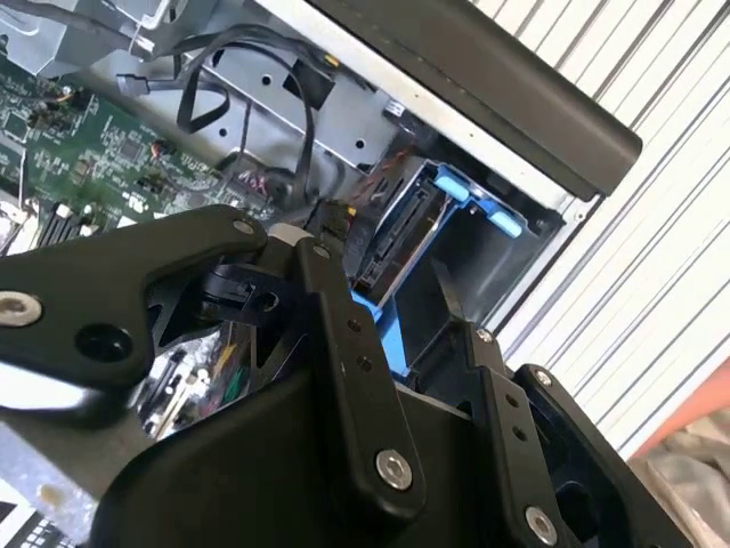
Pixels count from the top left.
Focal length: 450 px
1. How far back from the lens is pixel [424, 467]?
0.076 meters.
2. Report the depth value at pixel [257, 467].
0.063 meters.
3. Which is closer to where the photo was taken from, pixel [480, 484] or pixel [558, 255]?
Pixel [480, 484].
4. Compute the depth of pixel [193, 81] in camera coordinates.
0.244 meters.
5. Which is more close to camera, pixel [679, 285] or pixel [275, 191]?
Pixel [275, 191].
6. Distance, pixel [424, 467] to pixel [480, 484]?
0.010 meters.
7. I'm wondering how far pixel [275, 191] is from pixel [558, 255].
0.209 meters.
